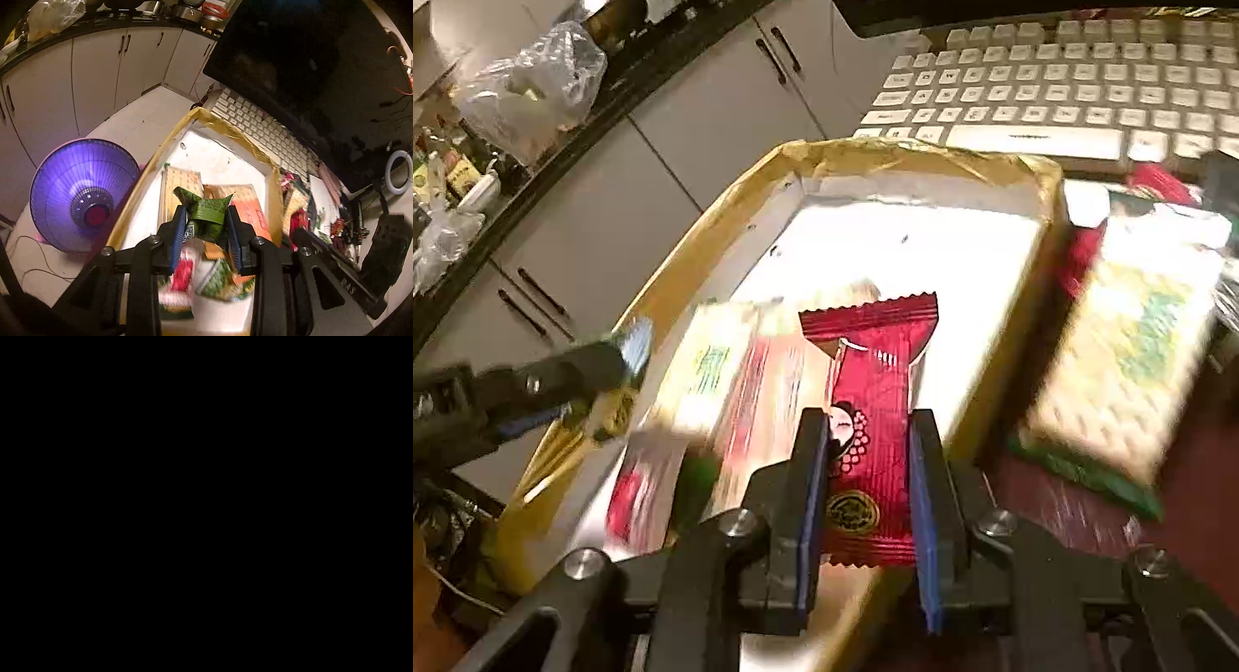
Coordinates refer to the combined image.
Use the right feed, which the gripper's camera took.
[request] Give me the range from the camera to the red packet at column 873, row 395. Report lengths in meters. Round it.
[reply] 0.13 m
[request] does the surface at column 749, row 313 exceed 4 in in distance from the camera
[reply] yes
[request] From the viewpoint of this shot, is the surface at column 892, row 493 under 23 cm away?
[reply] yes
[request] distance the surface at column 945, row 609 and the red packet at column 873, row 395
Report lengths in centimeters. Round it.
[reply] 7 cm
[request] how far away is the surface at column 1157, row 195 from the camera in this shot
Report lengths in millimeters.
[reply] 173 mm
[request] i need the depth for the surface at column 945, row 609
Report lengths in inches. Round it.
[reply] 3 in
